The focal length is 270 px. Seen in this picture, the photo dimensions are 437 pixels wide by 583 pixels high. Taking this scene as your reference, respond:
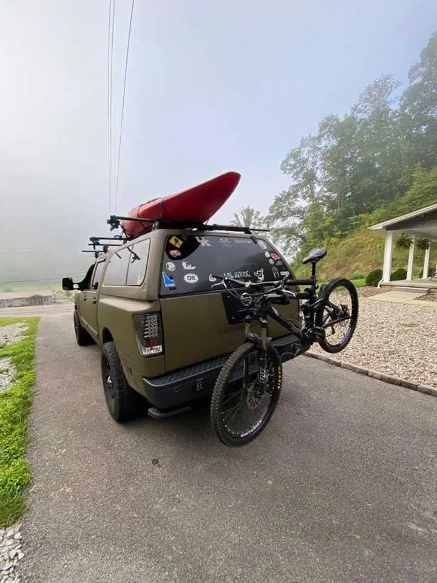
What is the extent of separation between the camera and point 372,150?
36.8 m

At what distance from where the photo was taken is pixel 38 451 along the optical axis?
238 centimetres

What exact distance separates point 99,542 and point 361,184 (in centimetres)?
4077

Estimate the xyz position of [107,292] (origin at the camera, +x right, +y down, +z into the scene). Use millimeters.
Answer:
(-1286, 11, 3135)

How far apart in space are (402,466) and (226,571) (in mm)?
1553

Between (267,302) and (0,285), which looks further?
(0,285)

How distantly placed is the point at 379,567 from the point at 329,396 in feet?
6.25

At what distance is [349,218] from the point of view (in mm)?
31297

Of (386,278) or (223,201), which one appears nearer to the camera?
(223,201)

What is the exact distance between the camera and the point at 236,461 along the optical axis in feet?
7.22

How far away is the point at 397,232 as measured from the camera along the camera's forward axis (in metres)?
13.4

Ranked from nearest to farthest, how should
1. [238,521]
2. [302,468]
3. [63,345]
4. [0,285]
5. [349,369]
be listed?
[238,521] < [302,468] < [349,369] < [63,345] < [0,285]

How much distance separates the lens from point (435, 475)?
2.00m

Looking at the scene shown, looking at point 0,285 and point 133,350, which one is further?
point 0,285

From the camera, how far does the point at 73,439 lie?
2.54m

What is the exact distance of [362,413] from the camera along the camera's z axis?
9.33 ft

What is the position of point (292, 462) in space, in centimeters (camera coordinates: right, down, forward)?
(59, 137, 216)

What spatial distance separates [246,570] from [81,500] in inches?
46.5

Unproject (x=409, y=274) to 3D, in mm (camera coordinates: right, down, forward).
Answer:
(10586, -926, 14969)

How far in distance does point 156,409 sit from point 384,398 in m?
2.64

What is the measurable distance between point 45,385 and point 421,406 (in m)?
4.73

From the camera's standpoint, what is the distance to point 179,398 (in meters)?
2.07

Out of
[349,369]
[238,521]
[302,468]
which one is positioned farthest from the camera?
[349,369]
